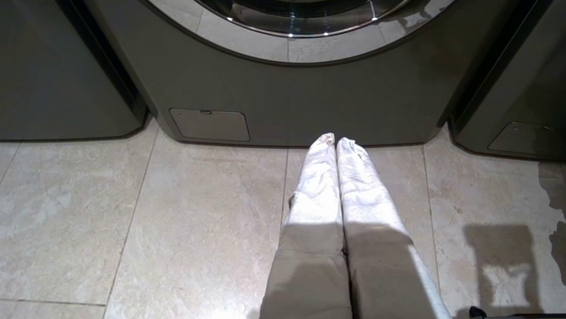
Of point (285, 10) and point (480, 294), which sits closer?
point (285, 10)

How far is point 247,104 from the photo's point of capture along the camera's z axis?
0.723 metres

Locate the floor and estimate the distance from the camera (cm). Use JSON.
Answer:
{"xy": [119, 217], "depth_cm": 81.0}

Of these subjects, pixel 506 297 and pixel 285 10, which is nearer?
pixel 285 10

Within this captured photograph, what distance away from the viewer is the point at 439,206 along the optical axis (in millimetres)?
780

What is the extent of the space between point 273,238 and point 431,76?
0.456 m

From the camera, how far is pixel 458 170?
0.821 m

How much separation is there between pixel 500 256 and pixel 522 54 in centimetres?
41.0

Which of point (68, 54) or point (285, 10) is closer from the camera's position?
point (285, 10)

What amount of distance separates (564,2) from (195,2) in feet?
1.748

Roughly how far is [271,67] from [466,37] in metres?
0.326

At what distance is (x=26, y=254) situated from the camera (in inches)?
31.05

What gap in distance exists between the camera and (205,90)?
27.38 inches

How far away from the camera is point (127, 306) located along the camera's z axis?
71.8 centimetres

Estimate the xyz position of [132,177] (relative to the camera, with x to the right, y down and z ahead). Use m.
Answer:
(-0.354, 0.043, 0.855)

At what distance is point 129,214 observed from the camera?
811 mm

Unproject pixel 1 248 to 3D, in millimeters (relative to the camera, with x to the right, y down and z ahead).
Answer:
(-617, 197, 799)

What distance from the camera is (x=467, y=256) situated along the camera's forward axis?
0.719 metres
